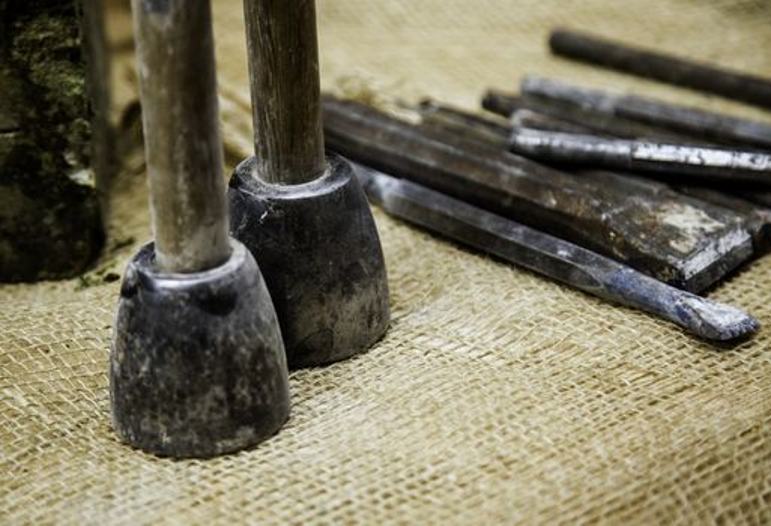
Q1. the depth at the flat chisel blade at [553, 256]?
A1. 70 cm

Q2. Is the distance from the camera to the rusty metal tool at [549, 199] greater than the distance to pixel [151, 259]?
A2. yes

Q3. What is the distance between the camera and pixel [457, 226]?
A3. 73 cm

Q4. So how far is the flat chisel blade at [553, 256] from the rusty metal tool at [549, 199]?
A4. 3 cm

Q5. How far apart are pixel [645, 203] and pixel [151, 259] in real space, point to point?
A5. 24 cm

Q6. what is distance of pixel [645, 203] to the camera
A6. 72 cm

Q7. What is the distance between the camera and pixel [32, 32]?
A7. 69 cm

